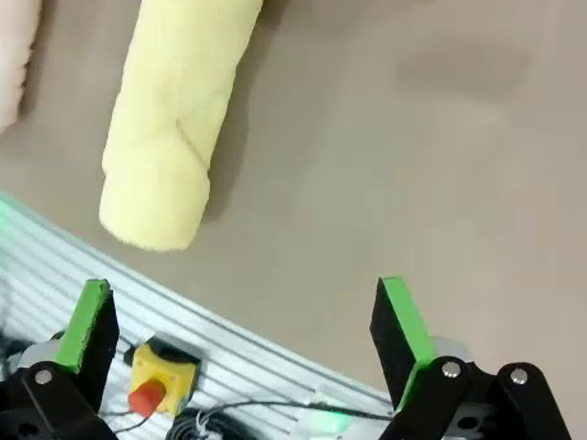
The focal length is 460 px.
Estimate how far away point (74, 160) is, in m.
0.405
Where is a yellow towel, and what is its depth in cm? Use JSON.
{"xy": [181, 92], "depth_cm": 28.6}
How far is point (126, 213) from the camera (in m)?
0.307
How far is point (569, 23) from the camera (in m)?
0.248
